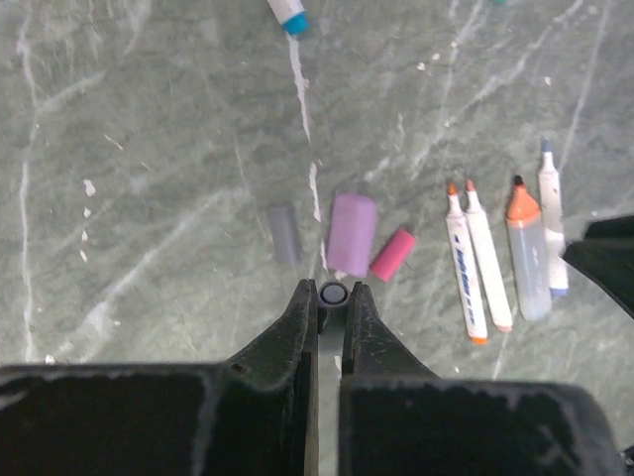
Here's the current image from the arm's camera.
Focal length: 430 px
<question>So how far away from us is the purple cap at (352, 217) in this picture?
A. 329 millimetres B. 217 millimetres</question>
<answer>B.</answer>
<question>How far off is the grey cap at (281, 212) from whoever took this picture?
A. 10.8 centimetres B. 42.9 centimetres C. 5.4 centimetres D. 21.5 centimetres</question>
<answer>D.</answer>
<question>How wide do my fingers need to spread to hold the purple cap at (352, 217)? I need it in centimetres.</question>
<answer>2.3 centimetres</answer>
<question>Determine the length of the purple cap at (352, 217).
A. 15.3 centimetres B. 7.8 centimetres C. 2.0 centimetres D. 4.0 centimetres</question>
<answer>D.</answer>
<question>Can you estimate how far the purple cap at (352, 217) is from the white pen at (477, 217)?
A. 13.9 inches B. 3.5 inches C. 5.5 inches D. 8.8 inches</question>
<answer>B.</answer>
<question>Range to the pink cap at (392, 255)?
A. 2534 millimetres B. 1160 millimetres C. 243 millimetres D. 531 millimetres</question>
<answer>C.</answer>
